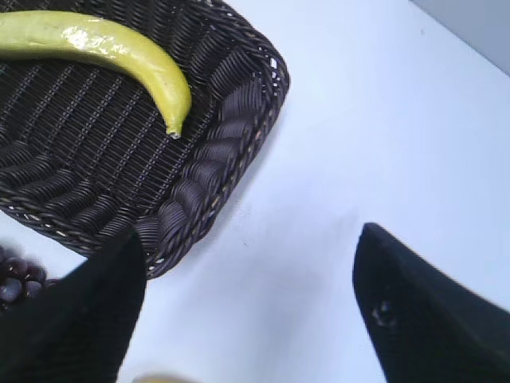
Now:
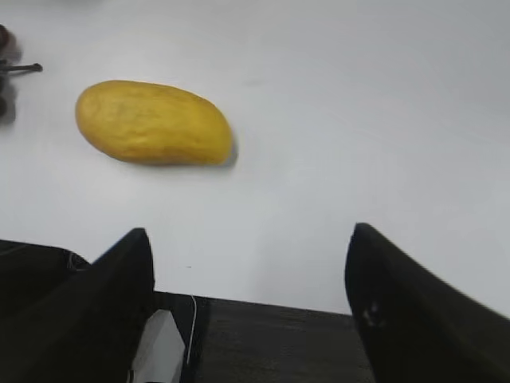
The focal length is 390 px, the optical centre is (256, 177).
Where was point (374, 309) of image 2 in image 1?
on the gripper
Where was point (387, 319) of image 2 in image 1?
on the gripper
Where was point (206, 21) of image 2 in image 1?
[264, 332]
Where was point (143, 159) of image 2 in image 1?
out of view
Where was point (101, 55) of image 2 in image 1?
[164, 337]
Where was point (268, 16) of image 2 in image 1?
[316, 343]
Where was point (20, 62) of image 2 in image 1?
hidden
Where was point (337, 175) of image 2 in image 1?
out of view
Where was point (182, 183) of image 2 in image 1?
out of view
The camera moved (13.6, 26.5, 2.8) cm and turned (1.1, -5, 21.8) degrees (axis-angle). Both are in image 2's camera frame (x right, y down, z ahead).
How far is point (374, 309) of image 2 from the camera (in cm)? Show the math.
Same point in image 1: it moves with the camera, so can't triangulate
Depth by eye ~ 10.2 cm
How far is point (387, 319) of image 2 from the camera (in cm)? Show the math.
Same point in image 1: it moves with the camera, so can't triangulate
Depth by eye ~ 9.4 cm
